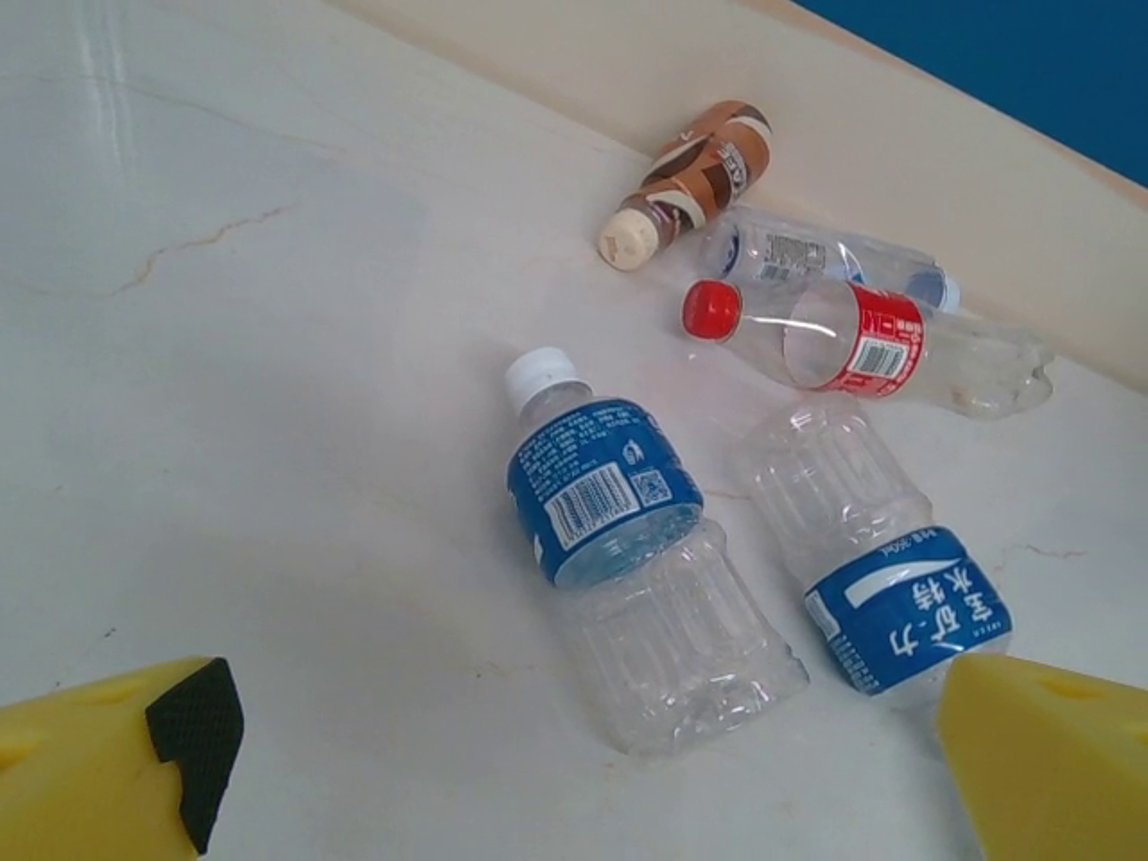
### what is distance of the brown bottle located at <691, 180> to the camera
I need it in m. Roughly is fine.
It's roughly 0.42 m from the lens.

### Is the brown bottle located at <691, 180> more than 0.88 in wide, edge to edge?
yes

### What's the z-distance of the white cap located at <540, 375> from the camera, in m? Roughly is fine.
That's 0.28 m.

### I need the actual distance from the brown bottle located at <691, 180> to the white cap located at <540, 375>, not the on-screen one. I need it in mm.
roughly 210 mm

